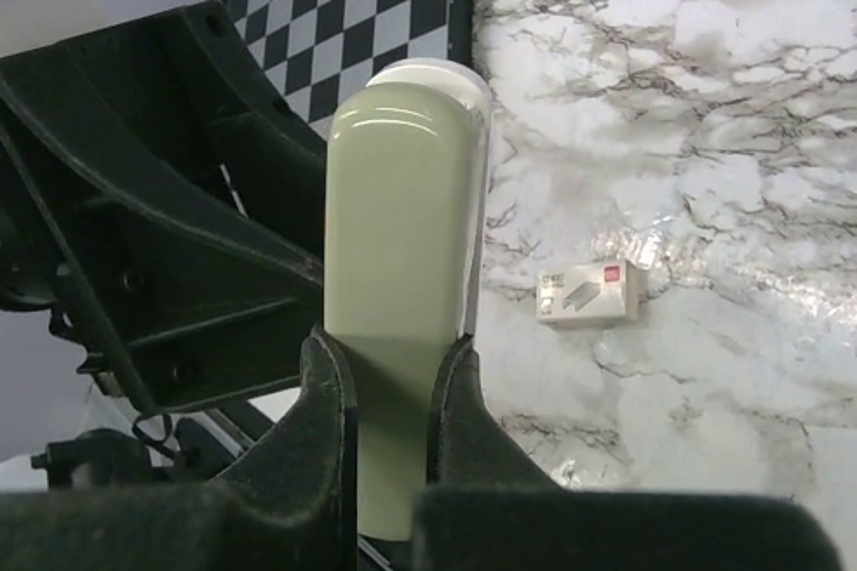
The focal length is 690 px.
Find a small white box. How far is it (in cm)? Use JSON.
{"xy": [589, 295], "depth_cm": 36.7}
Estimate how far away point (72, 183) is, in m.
0.172
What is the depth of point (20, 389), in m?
0.696
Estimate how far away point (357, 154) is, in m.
0.126
